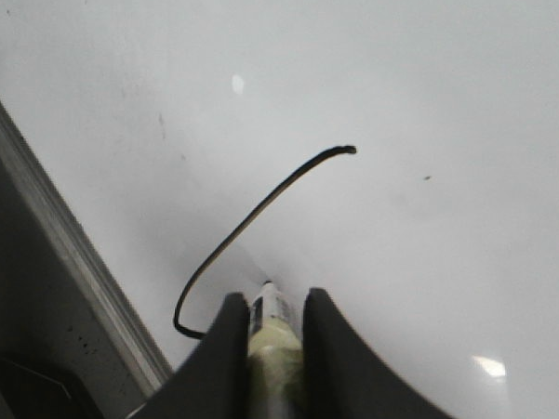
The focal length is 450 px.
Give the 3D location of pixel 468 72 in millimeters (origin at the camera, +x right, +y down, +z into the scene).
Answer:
(68, -50, 165)

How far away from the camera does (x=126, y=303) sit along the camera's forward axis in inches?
8.86

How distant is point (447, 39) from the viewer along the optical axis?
0.167 meters

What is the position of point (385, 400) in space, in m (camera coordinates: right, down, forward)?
(0.016, 0.028, 0.068)

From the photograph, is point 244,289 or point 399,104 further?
point 244,289

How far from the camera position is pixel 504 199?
0.532 feet

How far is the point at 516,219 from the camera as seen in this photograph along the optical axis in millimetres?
161

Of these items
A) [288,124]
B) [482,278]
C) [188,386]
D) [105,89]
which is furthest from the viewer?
[105,89]

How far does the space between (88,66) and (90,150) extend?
0.043 meters

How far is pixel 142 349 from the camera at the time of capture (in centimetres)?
21.9

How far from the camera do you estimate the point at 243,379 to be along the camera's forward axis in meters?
0.091

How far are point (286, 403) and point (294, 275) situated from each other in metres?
0.114

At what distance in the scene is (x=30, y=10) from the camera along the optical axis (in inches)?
9.61

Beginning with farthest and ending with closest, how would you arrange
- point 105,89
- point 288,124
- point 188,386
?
point 105,89 → point 288,124 → point 188,386

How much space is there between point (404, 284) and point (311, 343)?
0.305 ft

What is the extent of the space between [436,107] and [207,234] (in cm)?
11.0

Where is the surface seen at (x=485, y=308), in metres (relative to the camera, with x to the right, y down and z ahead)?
(0.074, 0.036, 0.165)

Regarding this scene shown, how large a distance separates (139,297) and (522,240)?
0.168 meters

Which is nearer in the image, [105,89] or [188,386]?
[188,386]

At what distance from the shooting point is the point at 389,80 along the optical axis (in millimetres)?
176

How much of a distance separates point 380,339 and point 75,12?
21.5cm

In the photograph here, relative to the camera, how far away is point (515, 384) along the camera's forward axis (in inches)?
6.39
